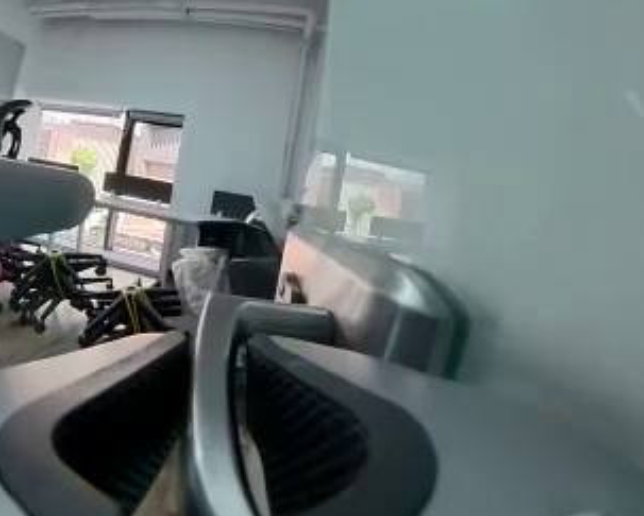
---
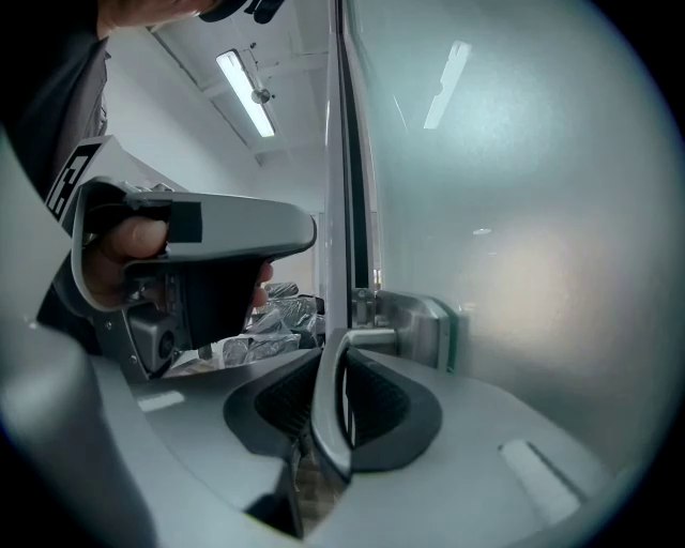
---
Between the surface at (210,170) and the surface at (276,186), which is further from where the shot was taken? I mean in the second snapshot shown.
The surface at (276,186).
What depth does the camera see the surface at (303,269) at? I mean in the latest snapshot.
10.5 feet.
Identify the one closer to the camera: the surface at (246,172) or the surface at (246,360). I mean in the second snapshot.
The surface at (246,360).
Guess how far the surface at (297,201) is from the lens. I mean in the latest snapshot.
10.0 feet.
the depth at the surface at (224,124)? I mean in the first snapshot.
9.8 feet.
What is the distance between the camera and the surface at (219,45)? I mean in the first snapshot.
9.1 feet.
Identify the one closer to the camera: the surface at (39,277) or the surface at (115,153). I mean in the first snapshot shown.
The surface at (39,277).
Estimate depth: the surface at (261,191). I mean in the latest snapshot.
10.0 feet.
